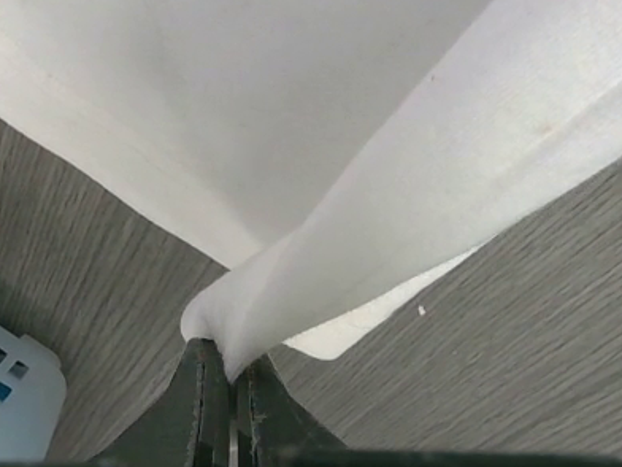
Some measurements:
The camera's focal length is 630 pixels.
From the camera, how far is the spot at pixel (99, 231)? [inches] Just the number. 8.2
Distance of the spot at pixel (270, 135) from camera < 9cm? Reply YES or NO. NO
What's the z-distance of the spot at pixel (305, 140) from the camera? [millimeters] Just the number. 172
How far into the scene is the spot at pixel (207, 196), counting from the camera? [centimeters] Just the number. 18.9
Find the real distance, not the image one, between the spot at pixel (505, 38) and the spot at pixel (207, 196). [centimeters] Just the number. 9.2
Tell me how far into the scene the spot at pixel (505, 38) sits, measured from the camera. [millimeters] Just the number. 143
